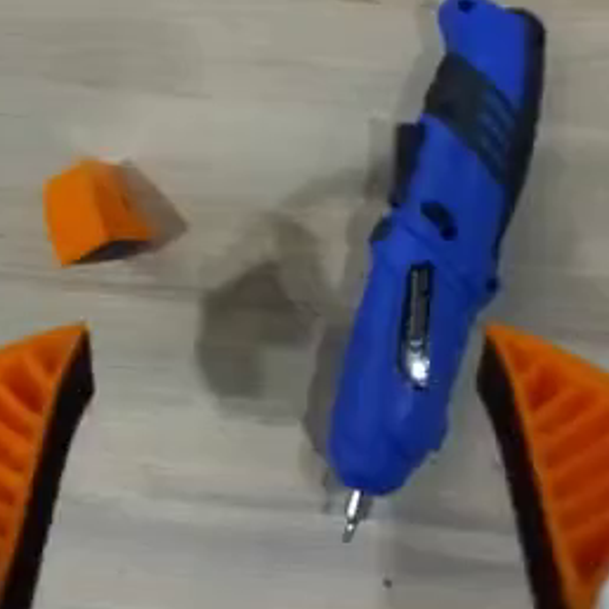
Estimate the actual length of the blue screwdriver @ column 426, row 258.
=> 8.0 inches
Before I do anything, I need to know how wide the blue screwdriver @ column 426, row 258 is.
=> 2.1 inches
